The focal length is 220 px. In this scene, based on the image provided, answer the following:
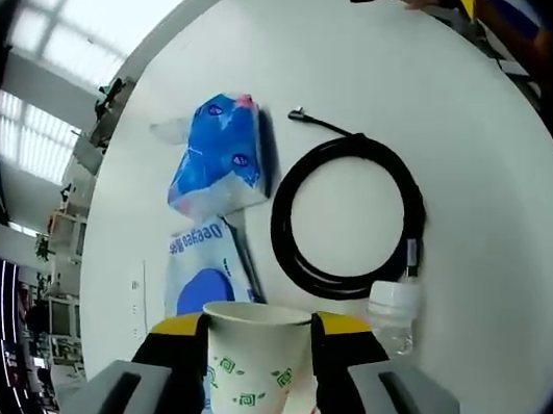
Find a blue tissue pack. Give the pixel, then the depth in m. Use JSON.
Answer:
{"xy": [223, 155], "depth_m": 0.190}

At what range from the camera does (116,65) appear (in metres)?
1.43

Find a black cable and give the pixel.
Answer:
(351,215)

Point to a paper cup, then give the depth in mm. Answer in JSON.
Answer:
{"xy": [252, 376], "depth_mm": 94}

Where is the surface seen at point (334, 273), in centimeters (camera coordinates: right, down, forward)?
(4.6, 5.1, 16.2)

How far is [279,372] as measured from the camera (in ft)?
0.31

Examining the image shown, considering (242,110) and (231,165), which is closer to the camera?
(231,165)

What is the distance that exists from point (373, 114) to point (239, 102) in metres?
0.15

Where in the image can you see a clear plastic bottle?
(392, 313)

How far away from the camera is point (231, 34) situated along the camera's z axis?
0.45 m

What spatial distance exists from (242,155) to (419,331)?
0.678 feet

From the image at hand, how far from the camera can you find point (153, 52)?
1.47 meters

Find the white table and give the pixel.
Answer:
[477,220]

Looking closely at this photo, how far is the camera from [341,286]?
0.486 ft

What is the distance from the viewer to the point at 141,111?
63.0cm

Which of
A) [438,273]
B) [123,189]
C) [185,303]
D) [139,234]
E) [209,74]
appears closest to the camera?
[438,273]

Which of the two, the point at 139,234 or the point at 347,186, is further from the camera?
the point at 139,234

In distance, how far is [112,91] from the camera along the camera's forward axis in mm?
1388

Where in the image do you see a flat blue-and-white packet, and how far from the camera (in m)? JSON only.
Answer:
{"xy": [208, 274], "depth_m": 0.207}

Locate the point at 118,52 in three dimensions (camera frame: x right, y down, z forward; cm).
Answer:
(-150.6, -153.6, 131.7)

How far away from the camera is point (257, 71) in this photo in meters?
0.31

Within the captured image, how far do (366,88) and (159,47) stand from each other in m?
2.20

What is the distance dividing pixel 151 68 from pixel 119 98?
874 millimetres
